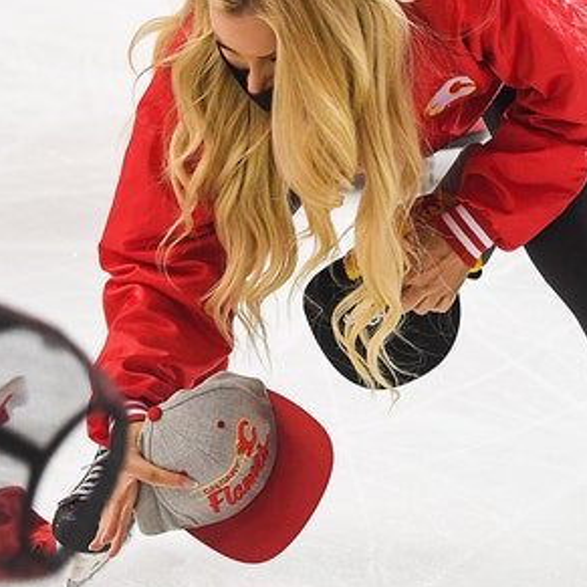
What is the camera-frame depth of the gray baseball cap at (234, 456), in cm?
603.9
